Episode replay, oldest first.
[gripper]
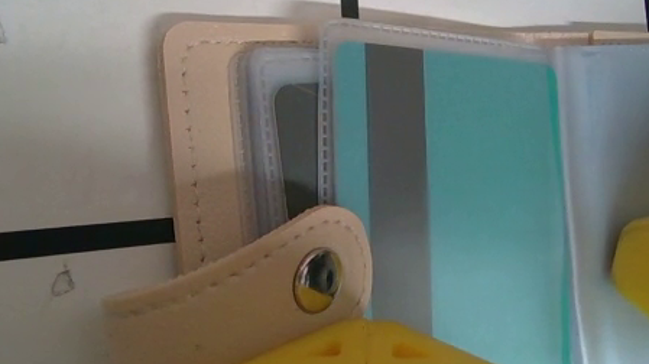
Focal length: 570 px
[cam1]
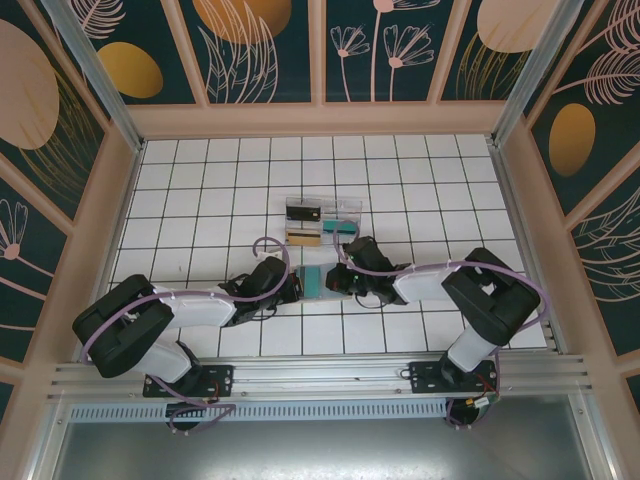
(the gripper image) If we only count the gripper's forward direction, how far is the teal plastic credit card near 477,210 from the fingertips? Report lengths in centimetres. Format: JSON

{"value_cm": 2.6}

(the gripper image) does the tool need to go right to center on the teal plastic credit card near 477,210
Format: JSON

{"value": true}

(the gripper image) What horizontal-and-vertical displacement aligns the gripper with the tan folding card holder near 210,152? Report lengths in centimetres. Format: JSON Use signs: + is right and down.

{"right_cm": -2.6, "down_cm": -2.9}

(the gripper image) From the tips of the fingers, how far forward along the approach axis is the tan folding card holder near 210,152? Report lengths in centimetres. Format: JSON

{"value_cm": 1.4}

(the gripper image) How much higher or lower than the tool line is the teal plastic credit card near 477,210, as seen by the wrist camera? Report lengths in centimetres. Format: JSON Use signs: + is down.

{"down_cm": -1.0}

